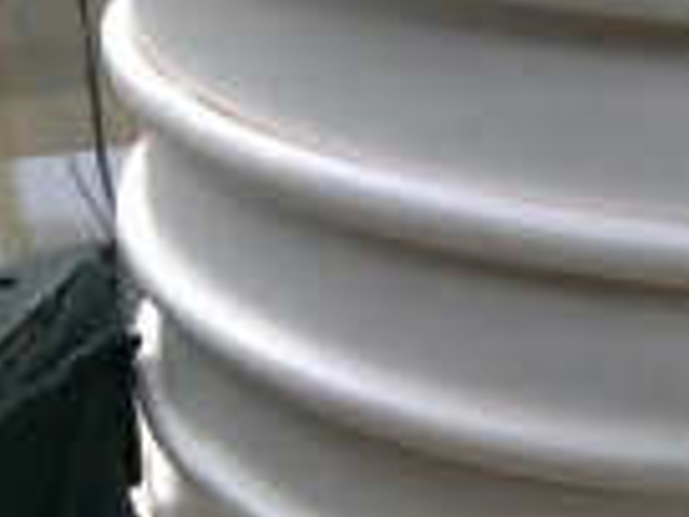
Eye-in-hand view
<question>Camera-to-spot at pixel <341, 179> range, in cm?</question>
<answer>Roughly 6 centimeters from the viewpoint.</answer>
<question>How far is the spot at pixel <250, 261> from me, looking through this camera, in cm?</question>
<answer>Roughly 7 centimeters.</answer>
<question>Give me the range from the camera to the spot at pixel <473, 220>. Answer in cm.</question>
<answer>Maybe 5 centimeters.</answer>
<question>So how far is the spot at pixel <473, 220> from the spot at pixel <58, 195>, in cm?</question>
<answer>Roughly 162 centimeters.</answer>
